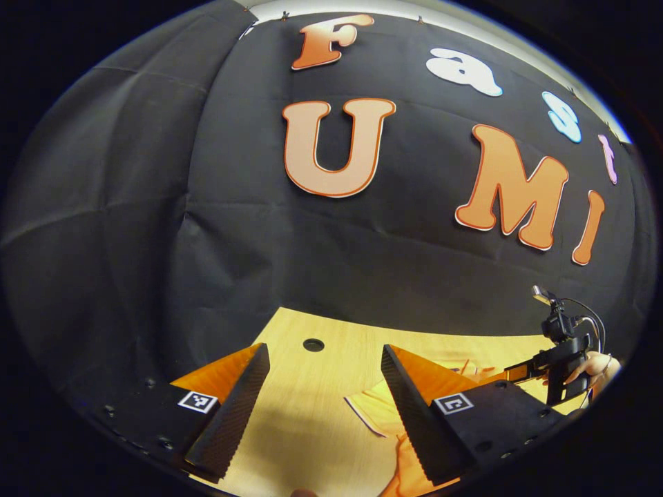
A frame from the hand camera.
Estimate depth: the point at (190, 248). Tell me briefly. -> The depth of the point at (190, 248) is 56.3 centimetres.
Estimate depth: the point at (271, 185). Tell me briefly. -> The depth of the point at (271, 185) is 57.9 centimetres.
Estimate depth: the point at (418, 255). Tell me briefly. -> The depth of the point at (418, 255) is 54.0 centimetres.
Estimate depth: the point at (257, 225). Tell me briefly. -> The depth of the point at (257, 225) is 60.0 centimetres.
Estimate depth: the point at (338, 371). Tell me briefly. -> The depth of the point at (338, 371) is 43.3 centimetres.
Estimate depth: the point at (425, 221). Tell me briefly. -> The depth of the point at (425, 221) is 51.1 centimetres.
